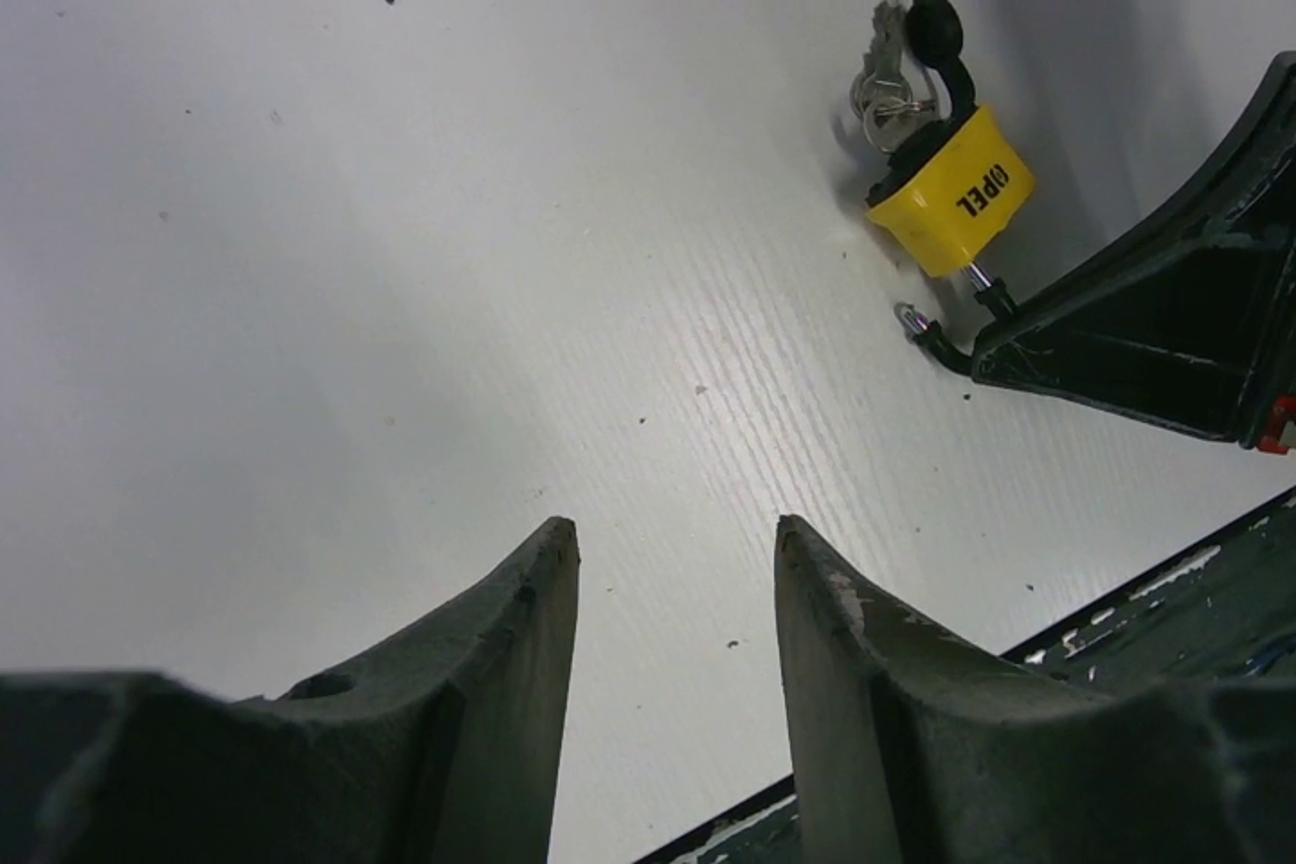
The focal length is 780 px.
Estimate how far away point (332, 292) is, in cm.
24.0
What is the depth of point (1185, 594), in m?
0.326
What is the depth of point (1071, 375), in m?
0.253
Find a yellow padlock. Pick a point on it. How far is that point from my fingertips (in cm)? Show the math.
Where the fingertips would meet: at (675, 532), depth ≈ 14.9 cm
Yellow padlock: at (967, 189), depth ≈ 24.7 cm
Ahead = object depth - fingertip depth = 24.7 - 14.9 = 9.8 cm
Right of the fingertips ≈ 9.2 cm
Down from the fingertips ≈ -9.7 cm
Straight-line distance = √(ahead² + right² + down²) = √(9.8² + 9.2² + (-9.7)²) = 16.6 cm
